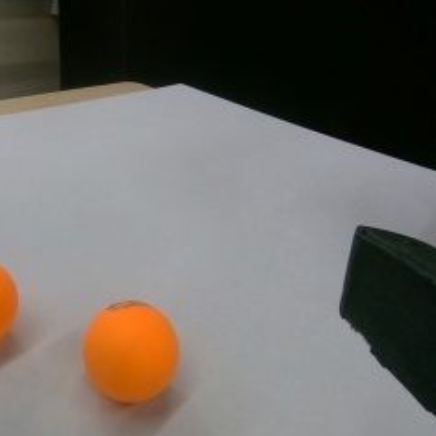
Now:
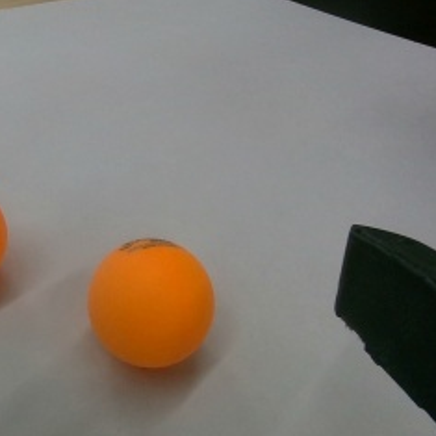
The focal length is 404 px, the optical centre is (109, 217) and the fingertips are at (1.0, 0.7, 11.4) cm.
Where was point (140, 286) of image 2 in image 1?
[122, 335]
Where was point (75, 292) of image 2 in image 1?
[71, 347]
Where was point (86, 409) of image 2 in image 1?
out of view
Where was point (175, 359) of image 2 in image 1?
[150, 394]
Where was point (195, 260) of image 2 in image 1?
[164, 317]
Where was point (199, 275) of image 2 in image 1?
[167, 328]
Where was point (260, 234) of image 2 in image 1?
[220, 299]
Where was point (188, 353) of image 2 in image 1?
[160, 389]
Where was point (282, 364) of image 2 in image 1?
[238, 402]
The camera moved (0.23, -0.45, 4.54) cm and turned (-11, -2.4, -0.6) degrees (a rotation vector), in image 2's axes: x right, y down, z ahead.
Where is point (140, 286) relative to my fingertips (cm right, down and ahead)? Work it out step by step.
Match in image 1: (122, 335)
Lens distortion: small
With the camera's turn undone = (122, 335) rotated by (11, 2.4, 0.6) degrees = (137, 255)
Shift in y = 255 - 286 = -31 px
Pixels from centre = 255 - 217 = 38 px
Depth = (focal length * move down - pixels from centre * move ahead) / shift = (404 * (-0.45) - 38 * 4.54) / (-31) = (-181.8 - 172.52) / (-31) = -354.32 / (-31) = 11.4 cm
Right of the camera = (x - centre x) * depth / focal length = (140 - 109) * 11.4 / 404 = 0.9 cm
Down from the camera = (y - centre y) * depth / focal length = (286 - 217) * 11.4 / 404 = 1.9 cm
From the fingertips = (right, down, depth) - fingertips = (0.9, 1.9, 11.4) - (1.0, 0.7, 11.4) = (-0.1, 1.2, 0.0) cm
Between the fingers? maybe
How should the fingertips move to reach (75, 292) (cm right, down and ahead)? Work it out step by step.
Match in image 1: (71, 347)
Lens distortion: small
With the camera's turn undone = (71, 347) rotated by (11, 2.4, 0.6) degrees = (88, 265)
Shift in y = 265 - 292 = -27 px
Pixels from centre = 265 - 217 = 48 px
Depth = (focal length * move down - pixels from centre * move ahead) / shift = (404 * (-0.45) - 48 * 4.54) / (-27) = (-181.8 - 217.92) / (-27) = -399.72 / (-27) = 14.8 cm
Right of the camera = (x - centre x) * depth / focal length = (75 - 109) * 14.8 / 404 = -1.2 cm
Down from the camera = (y - centre y) * depth / focal length = (292 - 217) * 14.8 / 404 = 2.7 cm
From the fingertips = (right, down, depth) - fingertips = (-1.2, 2.7, 14.8) - (1.0, 0.7, 11.4) = (-2.2, 2.0, 3.4) cm
Between the fingers? no
